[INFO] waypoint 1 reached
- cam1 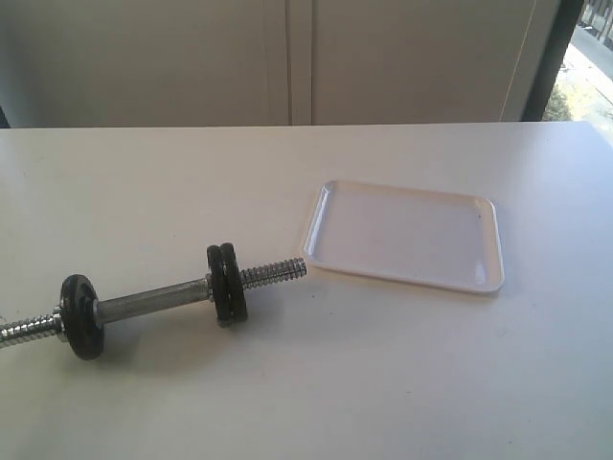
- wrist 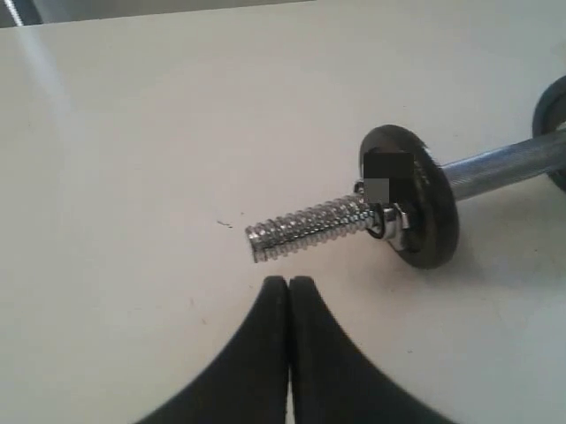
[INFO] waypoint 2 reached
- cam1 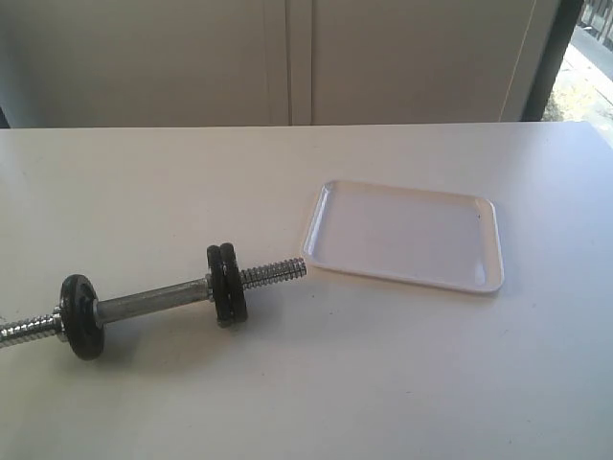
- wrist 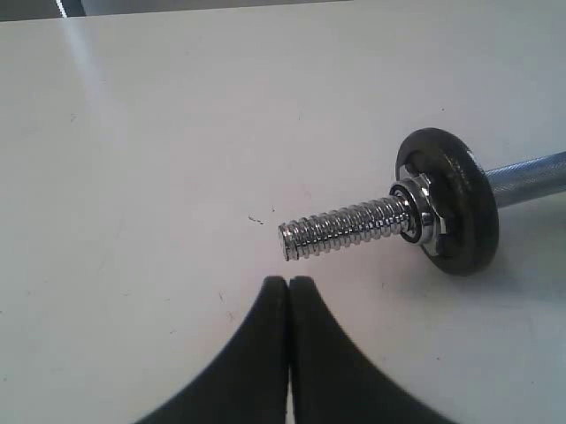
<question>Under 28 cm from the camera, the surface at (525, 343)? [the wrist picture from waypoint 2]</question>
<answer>Yes.</answer>
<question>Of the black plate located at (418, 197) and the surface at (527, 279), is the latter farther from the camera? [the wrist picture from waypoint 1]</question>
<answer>Yes.</answer>
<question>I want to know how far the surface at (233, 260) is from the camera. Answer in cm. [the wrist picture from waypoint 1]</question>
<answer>27 cm.</answer>
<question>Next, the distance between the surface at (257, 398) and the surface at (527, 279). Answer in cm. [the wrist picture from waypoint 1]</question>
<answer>24 cm.</answer>
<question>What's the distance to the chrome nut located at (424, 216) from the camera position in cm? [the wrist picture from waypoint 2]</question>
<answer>23 cm.</answer>
